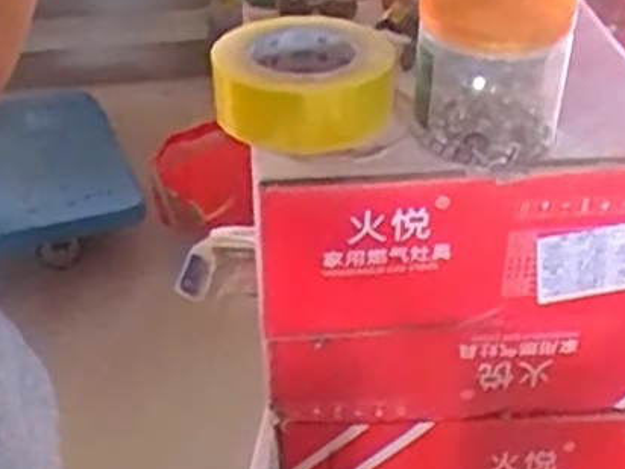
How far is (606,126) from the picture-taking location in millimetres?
675

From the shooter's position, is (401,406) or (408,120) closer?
(408,120)

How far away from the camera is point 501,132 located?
2.098 feet

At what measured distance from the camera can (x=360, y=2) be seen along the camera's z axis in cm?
81.1

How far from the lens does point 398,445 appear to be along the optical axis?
2.727ft

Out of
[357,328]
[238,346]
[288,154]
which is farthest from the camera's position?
[238,346]

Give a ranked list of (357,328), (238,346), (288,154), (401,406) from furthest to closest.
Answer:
(238,346), (401,406), (357,328), (288,154)

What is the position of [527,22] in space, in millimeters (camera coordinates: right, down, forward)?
(134, -133, 600)

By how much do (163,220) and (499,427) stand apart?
1.627m

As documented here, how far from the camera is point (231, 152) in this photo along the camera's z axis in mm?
2215

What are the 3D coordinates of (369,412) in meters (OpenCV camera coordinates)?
(0.047, 0.146, 0.802)

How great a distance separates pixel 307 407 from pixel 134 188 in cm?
168.8

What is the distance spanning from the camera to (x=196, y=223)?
2.334 metres

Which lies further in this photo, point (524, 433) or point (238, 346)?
point (238, 346)

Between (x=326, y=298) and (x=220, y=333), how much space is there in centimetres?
163.5

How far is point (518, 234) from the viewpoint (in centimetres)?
66.2

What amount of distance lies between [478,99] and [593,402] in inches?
11.79

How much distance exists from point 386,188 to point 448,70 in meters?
0.121

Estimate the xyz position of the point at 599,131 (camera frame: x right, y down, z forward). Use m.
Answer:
(0.202, -0.073, 0.672)

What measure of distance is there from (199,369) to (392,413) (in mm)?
1560

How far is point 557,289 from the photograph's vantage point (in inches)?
27.41

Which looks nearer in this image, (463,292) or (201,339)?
(463,292)

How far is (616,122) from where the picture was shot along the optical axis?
0.675m
